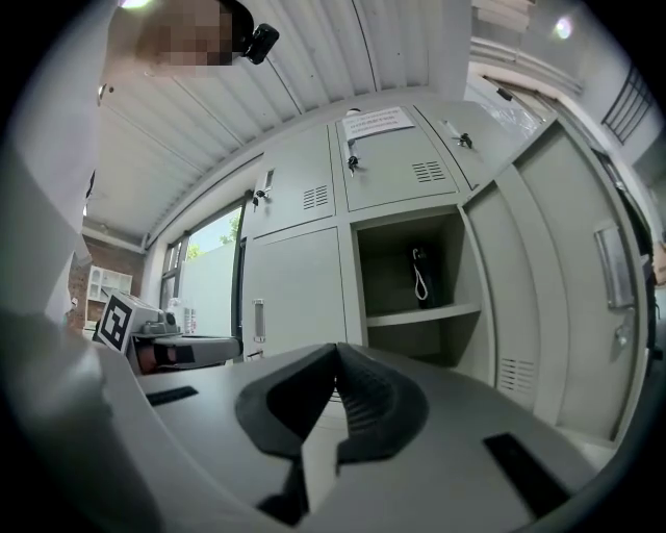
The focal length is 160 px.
**Question:** How far is the spot at pixel x=212, y=307 away from the spot at pixel x=231, y=302, in centimetres? A rough figure will do. Just the number.
**Answer:** 45

**Question:** What's the camera's distance to the spot at pixel x=270, y=271, in centimetres? A rough figure will do. Just the number.
**Answer:** 38

**Question:** Quick one: depth of the spot at pixel x=212, y=307, in centimetres? A rough figure will do. Just the number.
**Answer:** 151

**Question:** Would the spot at pixel x=361, y=392 be farther from the viewpoint than the spot at pixel x=262, y=188? (Y/N)
**Answer:** N

**Question:** Compute the norm of the vector from the spot at pixel x=270, y=271 to the spot at pixel x=262, y=188. Measure in centimetres. A rough figure will do. Just the number.
**Answer:** 30

**Question:** whether the spot at pixel x=453, y=224 is farther from the viewer than the spot at pixel x=231, y=302
(Y/N)
**Answer:** N

